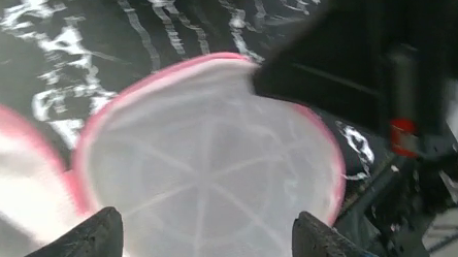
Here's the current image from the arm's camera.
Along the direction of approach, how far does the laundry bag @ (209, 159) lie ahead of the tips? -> 0.088 meters along the approach axis.
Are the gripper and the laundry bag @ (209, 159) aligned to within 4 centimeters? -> No
